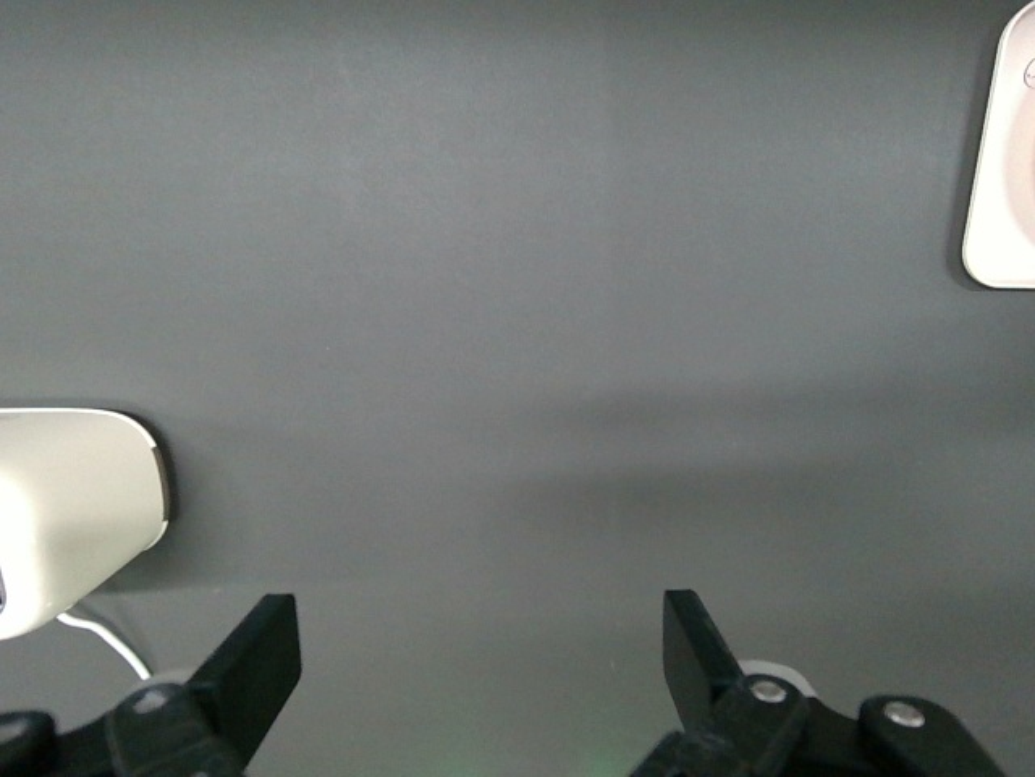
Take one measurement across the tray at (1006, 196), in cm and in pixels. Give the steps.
True span ~ 19.1 cm
Edges: (998, 42), (998, 288)
Span in pixels = 288 - 42 = 246 px
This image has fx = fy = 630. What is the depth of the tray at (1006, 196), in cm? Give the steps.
Distance = focal length * true span / span in pixels = 630 * 19.1 / 246 = 48.9 cm
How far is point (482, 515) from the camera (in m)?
0.578
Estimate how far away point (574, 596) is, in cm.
59.8
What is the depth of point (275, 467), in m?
0.567
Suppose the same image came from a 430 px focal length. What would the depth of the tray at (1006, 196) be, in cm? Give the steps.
Distance = focal length * true span / span in pixels = 430 * 19.1 / 246 = 33.4 cm
